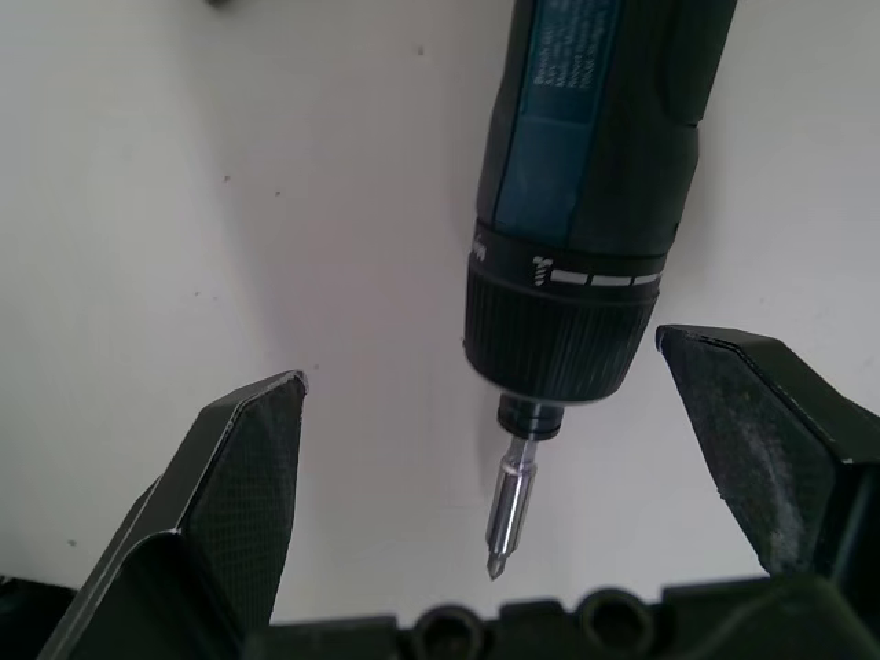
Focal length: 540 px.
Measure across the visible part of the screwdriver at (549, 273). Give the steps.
Actual span ≈ 3.8 cm
Edges: (470, 254), (654, 299)
Apparent span = √((654 - 470)² + (299 - 254)²) = 189 px
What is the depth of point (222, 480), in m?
0.068
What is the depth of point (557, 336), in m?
0.103
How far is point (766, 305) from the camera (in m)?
0.123
